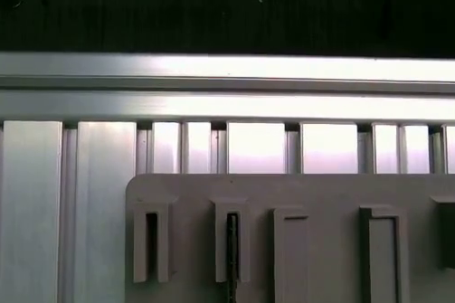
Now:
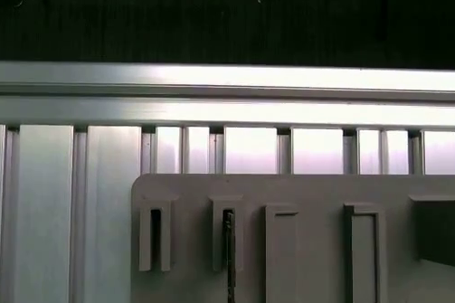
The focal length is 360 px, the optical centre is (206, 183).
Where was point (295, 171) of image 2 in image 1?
[305, 170]
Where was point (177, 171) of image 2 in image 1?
[176, 171]
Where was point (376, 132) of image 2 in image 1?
[394, 127]
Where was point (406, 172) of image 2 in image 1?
[427, 171]
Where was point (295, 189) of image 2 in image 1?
[305, 190]
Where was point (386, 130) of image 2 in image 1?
[404, 125]
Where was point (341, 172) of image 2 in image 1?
[355, 171]
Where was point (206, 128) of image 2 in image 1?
[207, 124]
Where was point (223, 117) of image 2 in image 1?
[226, 111]
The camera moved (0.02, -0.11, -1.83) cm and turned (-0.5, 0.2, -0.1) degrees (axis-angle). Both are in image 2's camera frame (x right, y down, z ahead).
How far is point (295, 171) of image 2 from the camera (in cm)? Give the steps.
In image 1: (305, 170)
Lens distortion: small
Corrected for the turn = (305, 170) rotated by (0.5, -0.2, 0.1) degrees = (304, 167)
Disparity in x = 304 − 295 = 9 px, too small to triangulate
Depth by eye ≈ 20.8 cm
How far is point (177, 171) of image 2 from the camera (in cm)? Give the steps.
In image 1: (176, 171)
Lens distortion: small
Corrected for the turn = (176, 171) rotated by (0.5, -0.2, 0.1) degrees = (175, 168)
Disparity in y = 168 − 171 = -3 px, too small to triangulate
Depth by eye ≈ 20.7 cm
